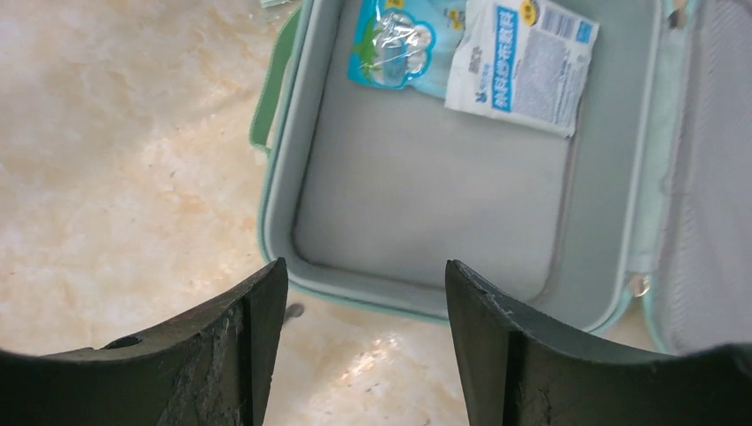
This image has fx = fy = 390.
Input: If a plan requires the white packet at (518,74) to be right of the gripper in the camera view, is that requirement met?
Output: yes
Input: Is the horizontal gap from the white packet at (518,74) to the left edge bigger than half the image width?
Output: yes
